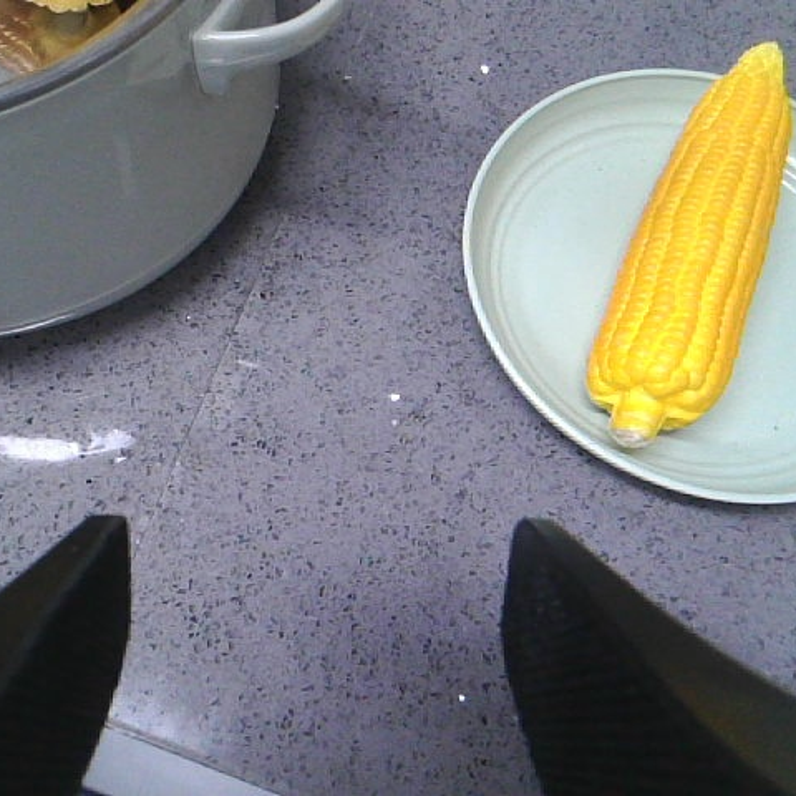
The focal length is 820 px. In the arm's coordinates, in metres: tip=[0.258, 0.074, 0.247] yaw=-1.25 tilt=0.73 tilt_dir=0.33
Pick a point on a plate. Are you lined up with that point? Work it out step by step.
Plate: pixel (563, 186)
Where the gripper would land if lowered vertically: (316, 643)
Error right in the image ~ 0.107 m
Error up in the image ~ 0.194 m
Image right, in the arm's axes = (cos(yaw), sin(yaw)) = (cos(-1.25), sin(-1.25)) = (0.315, -0.949)
Image up, in the arm's axes = (-sin(yaw), cos(yaw)) = (0.949, 0.315)
Move = error right * image right + error up * image up = 0.107 * (0.315, -0.949) + 0.194 * (0.949, 0.315) = (0.218, -0.040) m
Target = tip + move = (0.258, 0.074) + (0.218, -0.040) = (0.476, 0.034) m
Length of the move = sqrt(0.218**2 + (-0.040)**2) = 0.222 m
Lined up (within 0.02 m)? 0.222 >= 0.02, so no
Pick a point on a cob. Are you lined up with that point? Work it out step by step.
Cob: pixel (669, 335)
Where the gripper would land if lowered vertically: (316, 643)
Error right in the image ~ 0.123 m
Error up in the image ~ 0.103 m
Image right, in the arm's axes = (cos(yaw), sin(yaw)) = (cos(-1.25), sin(-1.25)) = (0.315, -0.949)
Image up, in the arm's axes = (-sin(yaw), cos(yaw)) = (0.949, 0.315)
Move = error right * image right + error up * image up = 0.123 * (0.315, -0.949) + 0.103 * (0.949, 0.315) = (0.136, -0.084) m
Target = tip + move = (0.258, 0.074) + (0.136, -0.084) = (0.394, -0.010) m
Length of the move = sqrt(0.136**2 + (-0.084)**2) = 0.160 m
Lined up (within 0.02 m)? 0.160 >= 0.02, so no
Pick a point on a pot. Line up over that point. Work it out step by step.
Pot: pixel (14, 203)
Where the gripper would land if lowered vertically: (316, 643)
Error right in the image ~ -0.093 m
Error up in the image ~ 0.120 m
Image right, in the arm's axes = (cos(yaw), sin(yaw)) = (cos(-1.25), sin(-1.25)) = (0.315, -0.949)
Image up, in the arm's axes = (-sin(yaw), cos(yaw)) = (0.949, 0.315)
Move = error right * image right + error up * image up = -0.093 * (0.315, -0.949) + 0.120 * (0.949, 0.315) = (0.085, 0.126) m
Target = tip + move = (0.258, 0.074) + (0.085, 0.126) = (0.343, 0.200) m
Length of the move = sqrt(0.085**2 + 0.126**2) = 0.152 m
Already lined up (within 0.02 m)? 0.152 >= 0.02, so no
